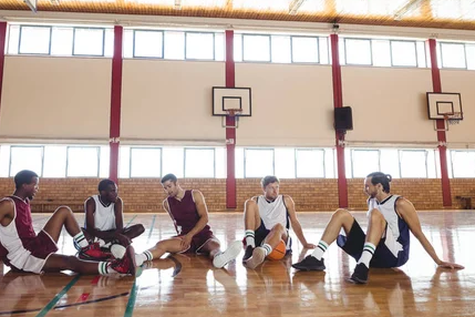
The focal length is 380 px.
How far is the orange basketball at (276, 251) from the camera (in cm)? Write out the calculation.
Edge pixels: (283, 240), (270, 260)
Physical size ~ 22.3 cm
Size in pixels = sqrt((283 - 270)**2 + (260 - 240)**2) = 24 px
Distance = focal length * physical size / size in pixels = 380 * 22.3 / 24 = 353.1 cm
